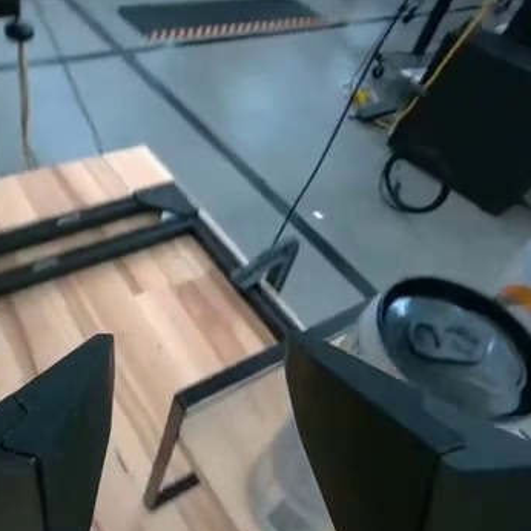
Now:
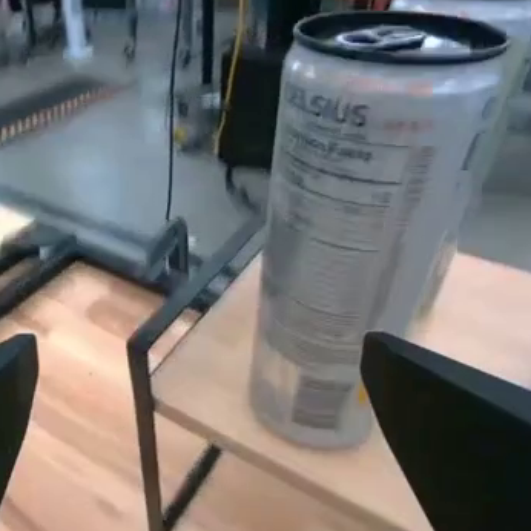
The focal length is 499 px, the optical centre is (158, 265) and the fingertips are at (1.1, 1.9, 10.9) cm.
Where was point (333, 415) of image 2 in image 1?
out of view
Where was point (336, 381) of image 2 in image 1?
[305, 518]
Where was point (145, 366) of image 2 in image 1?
[182, 414]
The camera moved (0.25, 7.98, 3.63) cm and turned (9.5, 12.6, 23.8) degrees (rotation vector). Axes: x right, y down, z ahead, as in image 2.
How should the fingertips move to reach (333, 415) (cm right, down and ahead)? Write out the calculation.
Same point in image 1: out of view, so can't triangulate
Estimated depth ≈ 19.2 cm
Right of the camera = (x − centre x) × depth ÷ focal length = (333 − 158) × 19.2 ÷ 499 = 6.7 cm
Down from the camera = (y − centre y) × depth ÷ focal length = (415 − 265) × 19.2 ÷ 499 = 5.8 cm
From the fingertips = (right, down, depth) − fingertips = (6.7, 5.8, 19.2) − (1.1, 1.9, 10.9) = (5.6, 3.9, 8.3) cm
Between the fingers? no
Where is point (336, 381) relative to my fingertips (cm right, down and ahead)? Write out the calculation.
Same point in image 1: (305, 518)
Lens distortion: small
With the camera's turn undone = (305, 518) rotated by (-9.5, -12.6, -23.8) degrees = (309, 545)
Shift in y = 545 − 381 = 164 px
Pixels from centre = 545 − 265 = 280 px
Depth = (focal length × move down − pixels from centre × move ahead) ÷ shift = (499 × 7.98 − 280 × 3.63) ÷ 164 = (3982.02 − 1016.4) ÷ 164 = 2965.62 ÷ 164 = 18.1 cm
Right of the camera = (x − centre x) × depth ÷ focal length = (336 − 158) × 18.1 ÷ 499 = 6.5 cm
Down from the camera = (y − centre y) × depth ÷ focal length = (381 − 265) × 18.1 ÷ 499 = 4.2 cm
From the fingertips = (right, down, depth) − fingertips = (6.5, 4.2, 18.1) − (1.1, 1.9, 10.9) = (5.4, 2.3, 7.2) cm
Between the fingers? no
